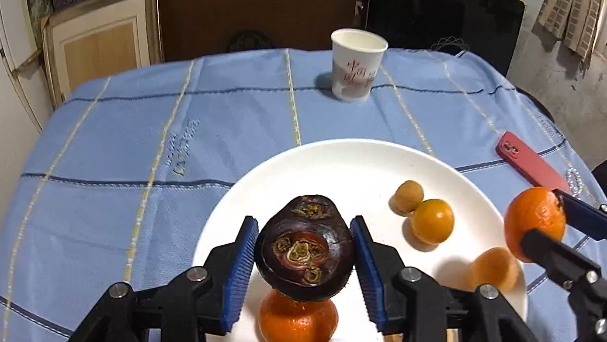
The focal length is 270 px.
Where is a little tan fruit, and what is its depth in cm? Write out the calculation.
Pixel: (406, 196)
Edge pixels: (395, 211), (419, 183)
Size in the image = sqrt((419 - 395)^2 + (211 - 183)^2) = 37 px
Real size ≈ 3.2 cm
Distance from the camera = focal length * real size / size in the image = 270 * 3.2 / 37 = 23.4 cm
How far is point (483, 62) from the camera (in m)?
0.482
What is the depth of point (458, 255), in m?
0.196
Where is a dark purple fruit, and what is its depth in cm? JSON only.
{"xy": [305, 254], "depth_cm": 9.9}
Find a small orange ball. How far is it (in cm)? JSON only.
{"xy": [432, 221], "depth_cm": 18.8}
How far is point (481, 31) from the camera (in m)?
1.068
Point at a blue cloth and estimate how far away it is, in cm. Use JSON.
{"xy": [132, 140], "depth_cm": 28.0}
